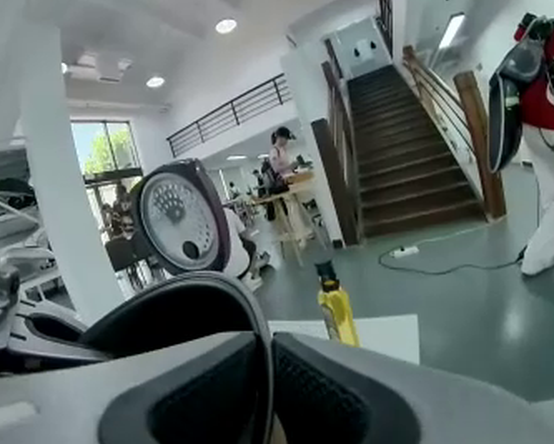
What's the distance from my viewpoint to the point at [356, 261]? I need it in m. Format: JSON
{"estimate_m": 2.11}
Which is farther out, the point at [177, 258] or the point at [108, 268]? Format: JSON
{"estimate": "point at [108, 268]"}
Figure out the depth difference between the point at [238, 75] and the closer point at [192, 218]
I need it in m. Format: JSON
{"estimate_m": 5.63}
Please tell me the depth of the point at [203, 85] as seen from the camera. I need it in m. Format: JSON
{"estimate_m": 6.47}
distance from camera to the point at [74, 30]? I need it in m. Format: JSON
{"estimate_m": 3.40}
